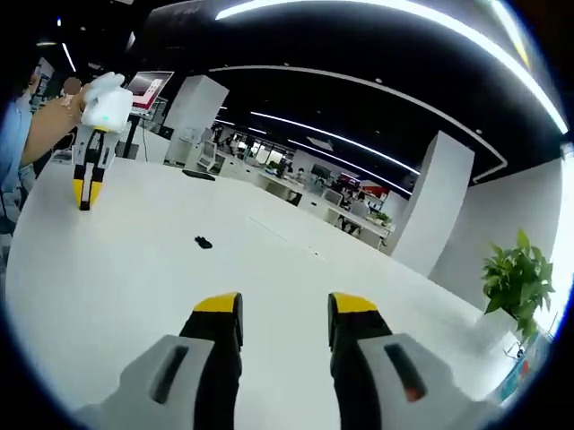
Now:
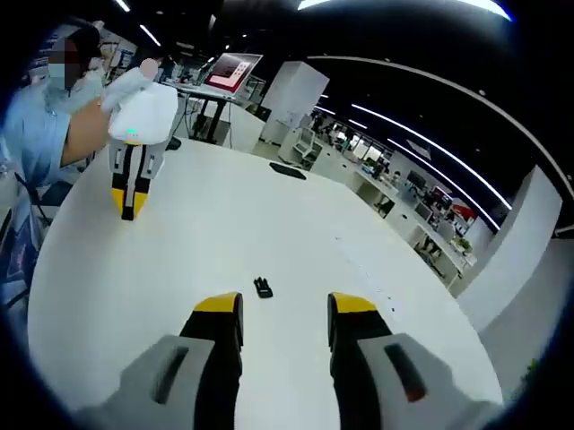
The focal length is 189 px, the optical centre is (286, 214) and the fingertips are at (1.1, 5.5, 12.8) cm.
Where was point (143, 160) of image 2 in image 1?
[100, 152]
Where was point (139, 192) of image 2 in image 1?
[96, 181]
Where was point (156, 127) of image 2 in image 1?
[121, 116]
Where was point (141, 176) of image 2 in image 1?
[97, 166]
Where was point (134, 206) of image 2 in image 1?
[90, 197]
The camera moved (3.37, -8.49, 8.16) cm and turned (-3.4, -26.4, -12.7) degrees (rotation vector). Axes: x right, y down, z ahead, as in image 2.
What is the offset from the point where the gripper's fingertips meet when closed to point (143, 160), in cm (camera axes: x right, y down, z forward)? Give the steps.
Match in image 1: (100, 152)
Lens distortion: too large to triangulate
Depth ≈ 18.5 cm
Right of the camera ≈ -18.5 cm
Down from the camera ≈ -6.9 cm
From the fingertips = (right, down, depth) − fingertips = (-18.5, -6.9, 18.5) − (1.1, 5.5, 12.8) = (-19.6, -12.4, 5.7) cm
Between the fingers? no
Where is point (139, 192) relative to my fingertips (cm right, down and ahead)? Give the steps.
Match in image 1: (96, 181)
Lens distortion: too large to triangulate
Depth ≈ 20.5 cm
Right of the camera ≈ -20.6 cm
Down from the camera ≈ -3.1 cm
From the fingertips = (right, down, depth) − fingertips = (-20.6, -3.1, 20.5) − (1.1, 5.5, 12.8) = (-21.7, -8.6, 7.7) cm
Between the fingers? no
